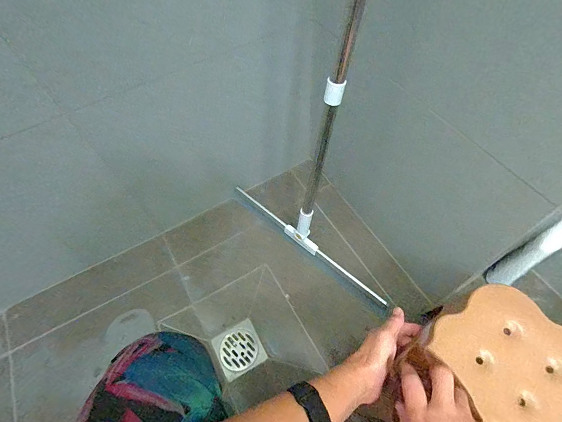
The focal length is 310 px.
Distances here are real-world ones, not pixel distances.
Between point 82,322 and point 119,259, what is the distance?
162 mm

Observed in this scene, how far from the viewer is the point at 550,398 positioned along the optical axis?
38.0 centimetres

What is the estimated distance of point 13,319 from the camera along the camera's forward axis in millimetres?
760

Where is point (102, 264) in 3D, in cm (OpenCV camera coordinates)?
(-45.1, 13.6, 78.7)

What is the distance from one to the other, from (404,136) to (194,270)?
597 mm

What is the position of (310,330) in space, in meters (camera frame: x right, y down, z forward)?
(0.065, 0.265, 0.691)

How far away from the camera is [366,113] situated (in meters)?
0.740

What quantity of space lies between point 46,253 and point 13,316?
248 mm

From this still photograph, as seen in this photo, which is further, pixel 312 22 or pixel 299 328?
pixel 299 328

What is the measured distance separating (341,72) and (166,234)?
621 mm

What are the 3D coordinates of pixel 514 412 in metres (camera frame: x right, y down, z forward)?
(0.283, 0.244, 0.377)

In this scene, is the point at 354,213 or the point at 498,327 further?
the point at 354,213

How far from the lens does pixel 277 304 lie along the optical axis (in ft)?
2.396

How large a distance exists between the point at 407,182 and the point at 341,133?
196 millimetres

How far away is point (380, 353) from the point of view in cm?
39.4

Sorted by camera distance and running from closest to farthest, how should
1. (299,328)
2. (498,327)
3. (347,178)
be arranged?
(498,327)
(299,328)
(347,178)

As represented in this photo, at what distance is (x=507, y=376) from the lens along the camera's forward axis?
0.395 metres

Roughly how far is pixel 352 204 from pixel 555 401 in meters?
0.516

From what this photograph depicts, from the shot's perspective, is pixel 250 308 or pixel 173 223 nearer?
pixel 250 308

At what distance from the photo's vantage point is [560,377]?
1.274 ft

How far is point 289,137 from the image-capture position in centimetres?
81.4

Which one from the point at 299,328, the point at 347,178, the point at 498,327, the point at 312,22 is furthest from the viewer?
the point at 347,178

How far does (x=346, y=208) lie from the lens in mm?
814
